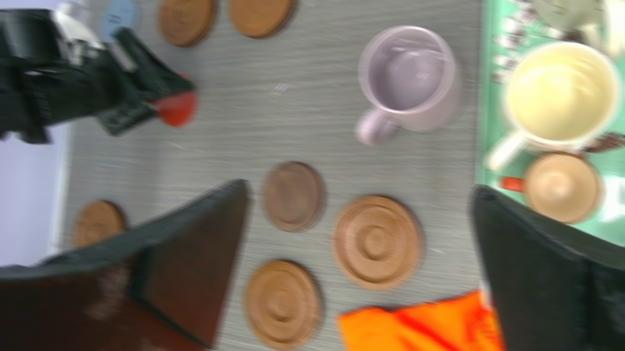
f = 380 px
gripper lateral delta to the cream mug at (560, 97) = right by 208 mm
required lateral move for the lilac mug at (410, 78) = right
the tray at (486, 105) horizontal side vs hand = right
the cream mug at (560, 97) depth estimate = 396 mm
